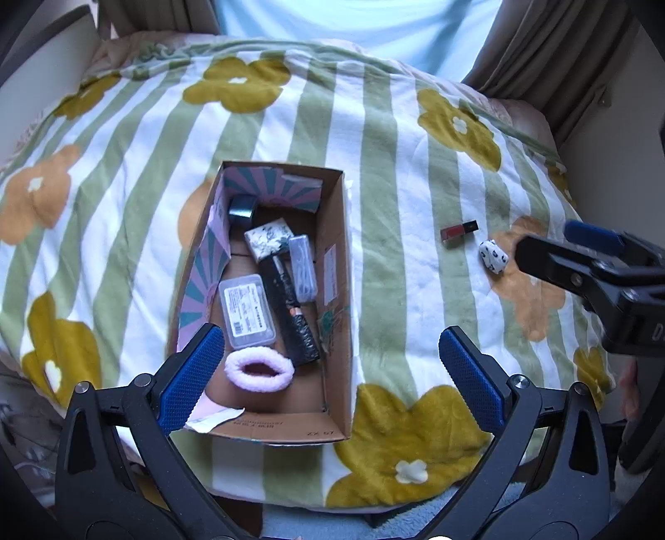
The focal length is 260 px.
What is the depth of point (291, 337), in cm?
29.6
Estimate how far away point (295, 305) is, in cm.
31.2
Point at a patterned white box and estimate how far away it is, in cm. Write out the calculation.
Position in the image: (268, 239)
Opposite edges: (249, 248), (291, 231)
Size in the image = sqrt((291 - 249)^2 + (248 - 231)^2) = 45 px
True size ≈ 6.4 cm
Distance from the camera = focal length * true size / size in the image = 260 * 6.4 / 45 = 37.0 cm
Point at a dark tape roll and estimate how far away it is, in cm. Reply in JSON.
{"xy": [241, 209], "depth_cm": 34.4}
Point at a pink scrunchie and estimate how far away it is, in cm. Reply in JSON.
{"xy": [260, 369], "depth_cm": 26.8}
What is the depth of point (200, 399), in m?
0.231
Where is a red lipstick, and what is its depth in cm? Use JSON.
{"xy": [459, 231], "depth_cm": 43.7}
